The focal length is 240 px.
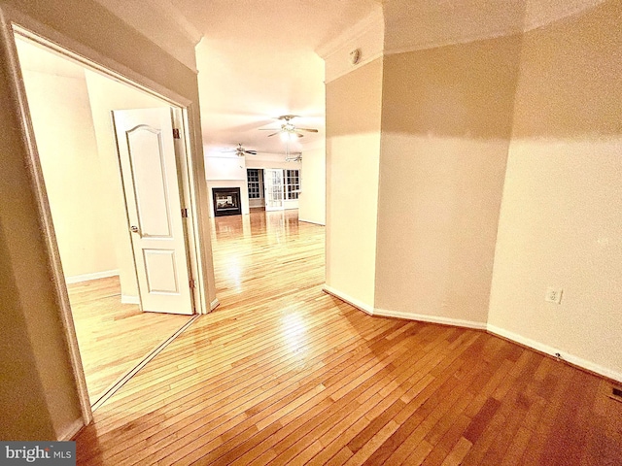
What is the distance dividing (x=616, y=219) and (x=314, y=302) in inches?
99.8

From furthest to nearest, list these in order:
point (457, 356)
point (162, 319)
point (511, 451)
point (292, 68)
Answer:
1. point (292, 68)
2. point (162, 319)
3. point (457, 356)
4. point (511, 451)

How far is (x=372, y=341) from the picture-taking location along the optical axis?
7.09 feet

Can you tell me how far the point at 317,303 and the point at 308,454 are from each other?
164 cm

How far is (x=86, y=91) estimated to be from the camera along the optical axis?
343 centimetres

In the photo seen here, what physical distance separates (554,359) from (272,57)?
390 centimetres

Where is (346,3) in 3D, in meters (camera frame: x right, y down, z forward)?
(0.28, -1.84, 1.95)

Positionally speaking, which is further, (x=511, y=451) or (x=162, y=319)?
(x=162, y=319)

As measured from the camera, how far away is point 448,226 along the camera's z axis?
2.23 metres

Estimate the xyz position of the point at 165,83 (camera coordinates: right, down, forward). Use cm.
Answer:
(-120, -123, 201)

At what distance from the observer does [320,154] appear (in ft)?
25.7

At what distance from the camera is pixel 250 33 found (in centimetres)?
231

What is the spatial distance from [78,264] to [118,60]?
11.2 ft

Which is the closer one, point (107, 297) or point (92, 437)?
point (92, 437)

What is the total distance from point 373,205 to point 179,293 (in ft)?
7.35

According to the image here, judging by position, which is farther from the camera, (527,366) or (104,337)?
(104,337)

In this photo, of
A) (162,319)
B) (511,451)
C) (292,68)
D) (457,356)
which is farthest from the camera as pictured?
(292,68)

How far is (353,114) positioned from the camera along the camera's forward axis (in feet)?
8.11

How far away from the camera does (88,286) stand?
3443 mm

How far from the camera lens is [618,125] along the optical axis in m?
1.56

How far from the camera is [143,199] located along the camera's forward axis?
247 centimetres

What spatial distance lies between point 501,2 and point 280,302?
3316mm

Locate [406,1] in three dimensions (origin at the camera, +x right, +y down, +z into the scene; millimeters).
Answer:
(751, -1818, 1909)
